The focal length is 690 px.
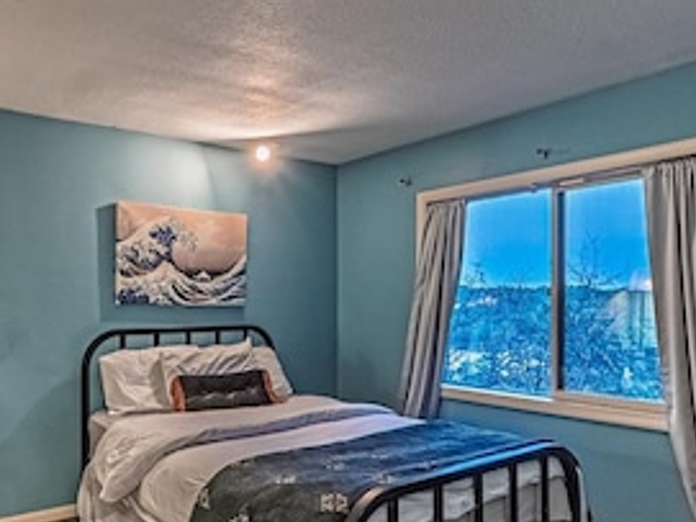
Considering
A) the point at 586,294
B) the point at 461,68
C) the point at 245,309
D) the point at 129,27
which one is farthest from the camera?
the point at 245,309

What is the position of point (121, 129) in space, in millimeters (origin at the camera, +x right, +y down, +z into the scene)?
(-1412, -802, 4092)

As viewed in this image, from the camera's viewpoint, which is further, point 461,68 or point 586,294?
point 586,294

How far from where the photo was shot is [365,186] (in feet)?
16.9

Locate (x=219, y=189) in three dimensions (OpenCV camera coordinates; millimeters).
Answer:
(-900, -480, 4585)

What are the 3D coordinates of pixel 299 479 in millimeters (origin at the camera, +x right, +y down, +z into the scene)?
(-201, 824, 2544)

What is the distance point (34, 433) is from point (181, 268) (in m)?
1.34

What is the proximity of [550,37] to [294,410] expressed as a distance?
7.31 ft

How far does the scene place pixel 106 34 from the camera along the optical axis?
2.71m

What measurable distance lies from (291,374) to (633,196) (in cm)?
249

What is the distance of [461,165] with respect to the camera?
4.49 meters

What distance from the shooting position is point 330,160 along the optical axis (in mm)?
5196

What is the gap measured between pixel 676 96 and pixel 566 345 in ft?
4.45

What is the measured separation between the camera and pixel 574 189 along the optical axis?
13.2ft

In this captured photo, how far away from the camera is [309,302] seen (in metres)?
5.13

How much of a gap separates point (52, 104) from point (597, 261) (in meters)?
3.04

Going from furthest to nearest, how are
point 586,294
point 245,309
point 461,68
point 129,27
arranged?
point 245,309 → point 586,294 → point 461,68 → point 129,27

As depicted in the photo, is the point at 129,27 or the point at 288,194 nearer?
the point at 129,27

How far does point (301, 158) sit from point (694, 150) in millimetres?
2496

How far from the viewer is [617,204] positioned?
3.86 meters

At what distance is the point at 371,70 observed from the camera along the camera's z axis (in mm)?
3309

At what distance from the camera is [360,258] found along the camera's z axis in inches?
203
